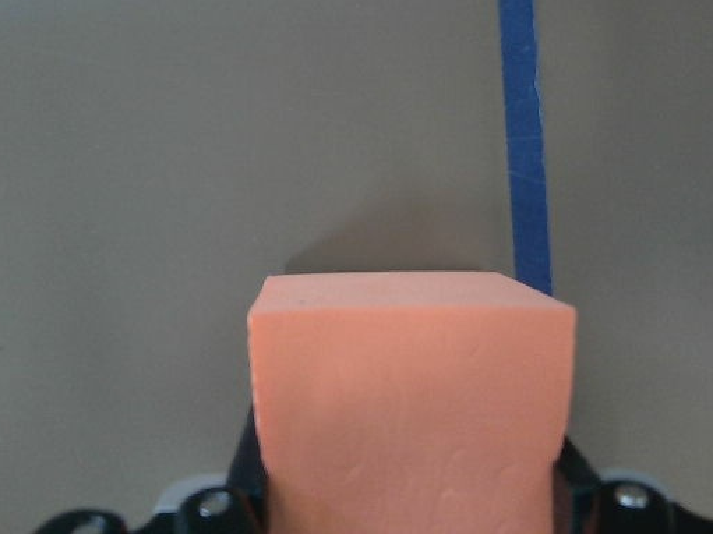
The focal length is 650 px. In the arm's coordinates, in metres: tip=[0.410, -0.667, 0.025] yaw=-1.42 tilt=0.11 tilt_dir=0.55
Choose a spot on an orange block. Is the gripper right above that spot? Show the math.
Orange block: at (410, 391)
Going straight down, the gripper lands at: (395, 434)
Gap right in the image ≈ 0.003 m
Gap up in the image ≈ 0.023 m
Image right, in the arm's axes = (cos(yaw), sin(yaw)) = (cos(-1.42), sin(-1.42)) = (0.150, -0.989)
Image up, in the arm's axes = (-sin(yaw), cos(yaw)) = (0.989, 0.150)
Move = gap right × image right + gap up × image up = 0.003 × (0.150, -0.989) + 0.023 × (0.989, 0.150) = (0.023, 0.000) m
Goal = tip + move = (0.410, -0.667) + (0.023, 0.000) = (0.433, -0.667) m
Distance to move = √(0.023² + 0.000²) = 0.023 m
Lined up (within 0.02 m)? 0.023 ≥ 0.02, so no
